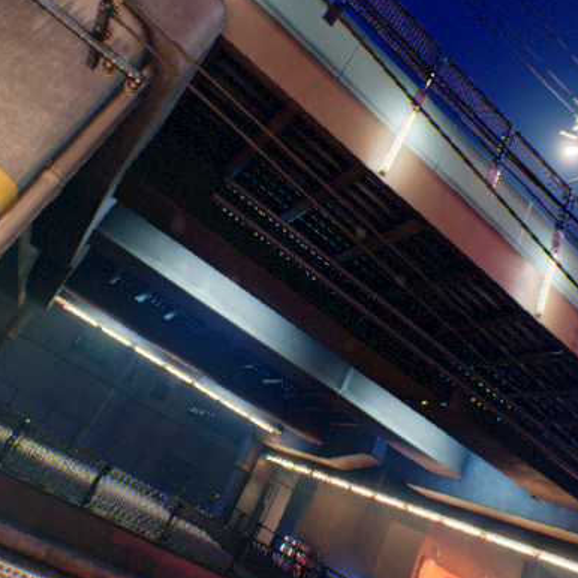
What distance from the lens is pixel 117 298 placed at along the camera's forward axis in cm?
2586

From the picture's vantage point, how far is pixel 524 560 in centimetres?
3232

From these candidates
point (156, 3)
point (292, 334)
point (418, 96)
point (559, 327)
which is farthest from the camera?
point (292, 334)

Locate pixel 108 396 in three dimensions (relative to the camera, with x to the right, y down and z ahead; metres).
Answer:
(-16.23, 9.52, 44.79)

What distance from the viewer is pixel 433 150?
9.90 metres

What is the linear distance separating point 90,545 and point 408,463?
15.1 meters

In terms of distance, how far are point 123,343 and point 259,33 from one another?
41624 mm

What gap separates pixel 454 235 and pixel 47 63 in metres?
7.80

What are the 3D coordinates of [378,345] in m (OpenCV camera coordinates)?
(2.40, 1.46, 12.86)

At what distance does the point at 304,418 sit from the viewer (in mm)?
30186

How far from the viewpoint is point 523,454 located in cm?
1494

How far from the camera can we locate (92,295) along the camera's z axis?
25295 mm

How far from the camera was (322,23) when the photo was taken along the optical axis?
8932 millimetres

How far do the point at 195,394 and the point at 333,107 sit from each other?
1700 inches

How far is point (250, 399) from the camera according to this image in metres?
29.1

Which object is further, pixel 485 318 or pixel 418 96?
pixel 485 318

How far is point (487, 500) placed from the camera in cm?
1924

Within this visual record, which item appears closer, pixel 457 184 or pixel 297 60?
pixel 297 60

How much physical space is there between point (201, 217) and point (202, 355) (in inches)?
699

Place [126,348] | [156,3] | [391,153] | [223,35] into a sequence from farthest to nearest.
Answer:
[126,348], [391,153], [223,35], [156,3]

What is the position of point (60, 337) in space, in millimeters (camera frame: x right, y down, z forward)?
(-20094, 4141, 43538)

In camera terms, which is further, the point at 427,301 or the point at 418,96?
the point at 427,301

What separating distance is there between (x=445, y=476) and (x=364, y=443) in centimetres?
629
